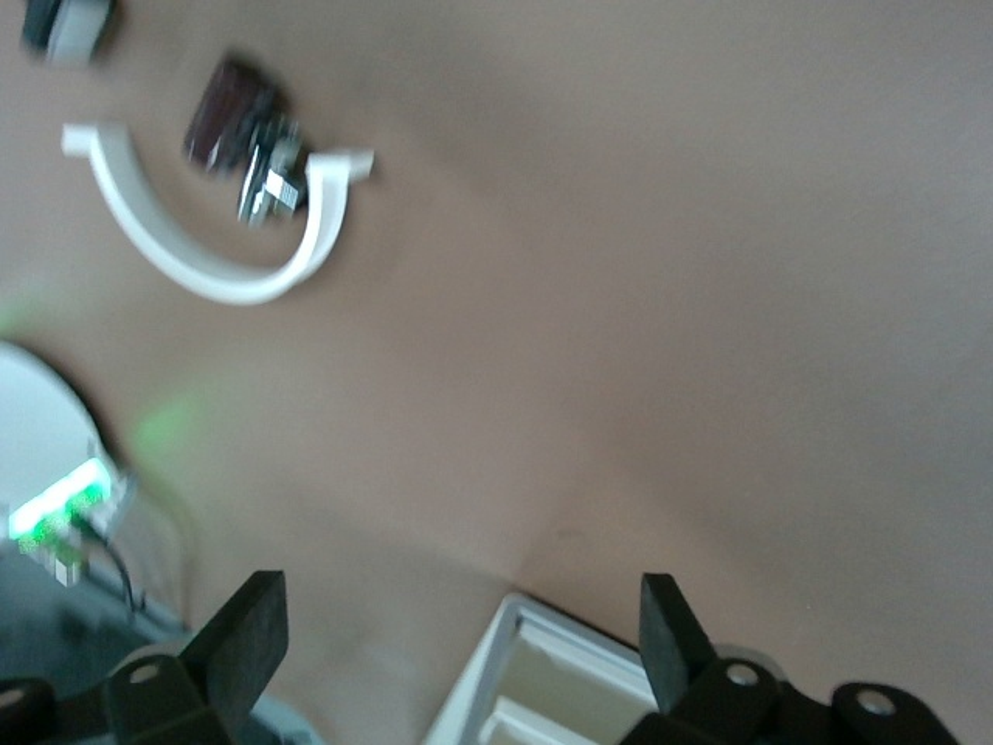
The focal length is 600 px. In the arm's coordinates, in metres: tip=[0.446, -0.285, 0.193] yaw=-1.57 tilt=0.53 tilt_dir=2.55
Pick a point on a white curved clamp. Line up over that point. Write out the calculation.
White curved clamp: at (233, 283)
Where the gripper would land: (594, 319)
Error right in the picture ≈ -0.223 m
Error up in the picture ≈ 0.005 m
Picture right, in the arm's axes = (cos(yaw), sin(yaw)) = (cos(-1.57), sin(-1.57)) = (0.001, -1.000)
Picture up, in the arm's axes = (-sin(yaw), cos(yaw)) = (1.000, 0.001)
Move = error right * picture right + error up * picture up = -0.223 * (0.001, -1.000) + 0.005 * (1.000, 0.001) = (0.005, 0.223) m
Goal = tip + move = (0.446, -0.285) + (0.005, 0.223) = (0.451, -0.062) m
Length of the move = sqrt(0.005^2 + 0.223^2) = 0.223 m
Already lined up (within 0.02 m)? 0.223 >= 0.02, so no
